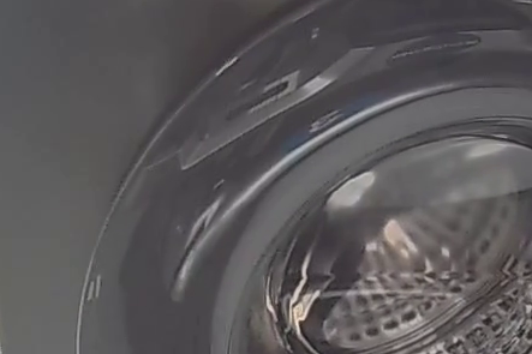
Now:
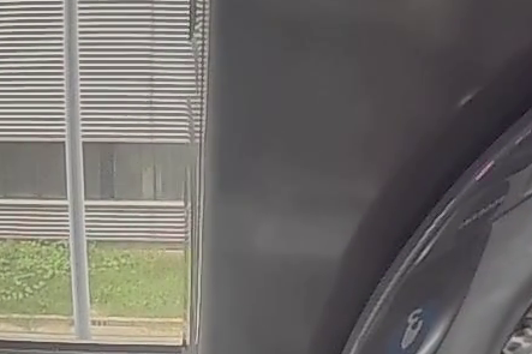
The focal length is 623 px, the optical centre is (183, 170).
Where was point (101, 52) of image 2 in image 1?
hidden
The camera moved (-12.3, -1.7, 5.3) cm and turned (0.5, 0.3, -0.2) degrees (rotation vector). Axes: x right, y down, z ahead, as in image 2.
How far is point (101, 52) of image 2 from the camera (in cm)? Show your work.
Same point in image 1: hidden, so can't triangulate
Depth by eye ~ 90.9 cm
